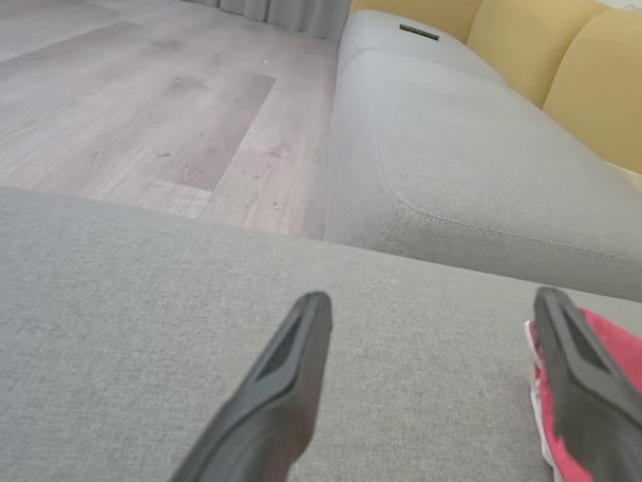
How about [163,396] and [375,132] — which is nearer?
[163,396]

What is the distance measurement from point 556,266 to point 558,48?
1.208m

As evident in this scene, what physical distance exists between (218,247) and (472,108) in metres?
0.765

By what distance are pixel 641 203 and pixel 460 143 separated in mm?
341

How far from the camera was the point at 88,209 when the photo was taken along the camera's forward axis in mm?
412

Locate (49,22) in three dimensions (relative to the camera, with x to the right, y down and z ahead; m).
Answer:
(-1.031, -0.840, 2.236)

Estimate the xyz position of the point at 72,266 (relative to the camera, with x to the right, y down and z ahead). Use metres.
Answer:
(-0.140, 0.015, 0.329)

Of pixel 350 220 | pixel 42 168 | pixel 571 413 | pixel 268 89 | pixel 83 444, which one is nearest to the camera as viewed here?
pixel 571 413

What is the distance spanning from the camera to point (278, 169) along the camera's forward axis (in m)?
1.473

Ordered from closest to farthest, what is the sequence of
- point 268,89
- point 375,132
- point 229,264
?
1. point 229,264
2. point 375,132
3. point 268,89

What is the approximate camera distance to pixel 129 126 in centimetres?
150.4

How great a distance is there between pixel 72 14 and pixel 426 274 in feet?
8.203

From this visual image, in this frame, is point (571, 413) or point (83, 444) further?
point (83, 444)

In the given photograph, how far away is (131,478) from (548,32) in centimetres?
179.9

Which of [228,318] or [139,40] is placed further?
[139,40]

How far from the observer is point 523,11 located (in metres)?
1.883

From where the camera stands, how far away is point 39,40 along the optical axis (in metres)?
1.988

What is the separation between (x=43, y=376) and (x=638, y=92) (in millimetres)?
1237

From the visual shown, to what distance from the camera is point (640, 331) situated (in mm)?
376

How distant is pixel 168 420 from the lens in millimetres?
236

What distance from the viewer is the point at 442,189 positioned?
64.3 centimetres

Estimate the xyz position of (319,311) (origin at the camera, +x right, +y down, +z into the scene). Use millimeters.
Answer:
(0, 13, 99)

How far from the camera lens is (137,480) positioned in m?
0.210
